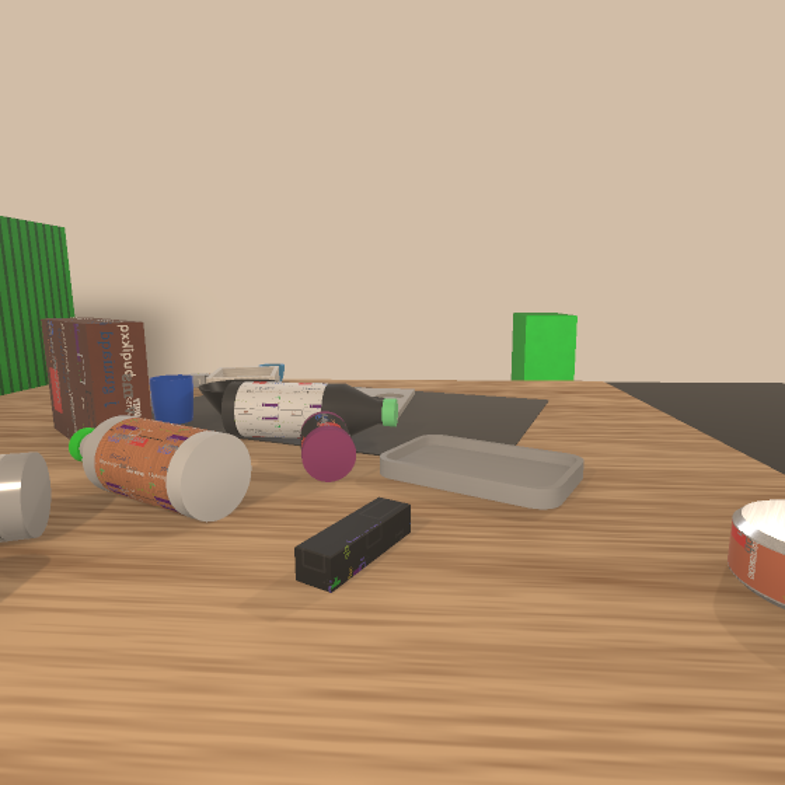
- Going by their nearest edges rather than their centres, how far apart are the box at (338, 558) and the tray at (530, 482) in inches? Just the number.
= 3.2
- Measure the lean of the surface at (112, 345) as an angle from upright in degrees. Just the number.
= 0
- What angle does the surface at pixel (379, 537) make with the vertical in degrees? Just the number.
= 0
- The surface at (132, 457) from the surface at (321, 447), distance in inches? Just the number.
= 5.6
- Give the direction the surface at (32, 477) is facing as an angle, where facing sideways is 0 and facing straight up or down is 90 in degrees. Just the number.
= 0
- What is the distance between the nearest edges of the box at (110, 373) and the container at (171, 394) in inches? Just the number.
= 1.7
